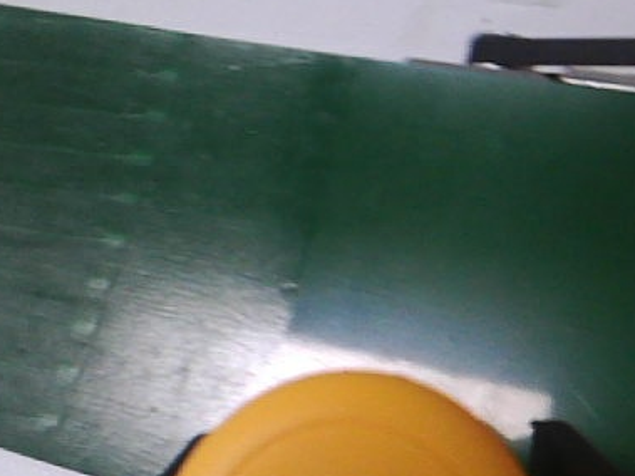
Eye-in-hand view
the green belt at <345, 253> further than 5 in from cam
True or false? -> true
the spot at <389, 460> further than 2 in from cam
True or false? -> true
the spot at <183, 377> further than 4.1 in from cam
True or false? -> true
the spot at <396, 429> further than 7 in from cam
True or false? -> false
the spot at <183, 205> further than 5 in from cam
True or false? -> true
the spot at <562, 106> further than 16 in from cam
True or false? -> false
